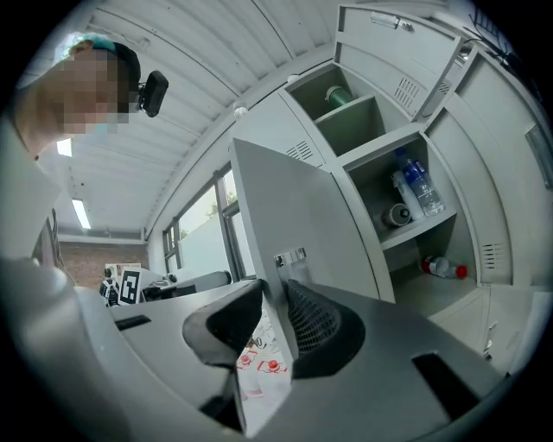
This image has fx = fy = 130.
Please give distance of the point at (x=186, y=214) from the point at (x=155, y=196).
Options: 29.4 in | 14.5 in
29.4 in
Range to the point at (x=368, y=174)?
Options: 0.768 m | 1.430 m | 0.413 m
0.413 m
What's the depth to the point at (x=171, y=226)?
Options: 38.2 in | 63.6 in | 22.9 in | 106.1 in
106.1 in
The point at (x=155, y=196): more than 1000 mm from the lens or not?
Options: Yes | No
Yes
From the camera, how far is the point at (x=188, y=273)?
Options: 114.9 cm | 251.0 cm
114.9 cm
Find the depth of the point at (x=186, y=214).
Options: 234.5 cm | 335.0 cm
234.5 cm
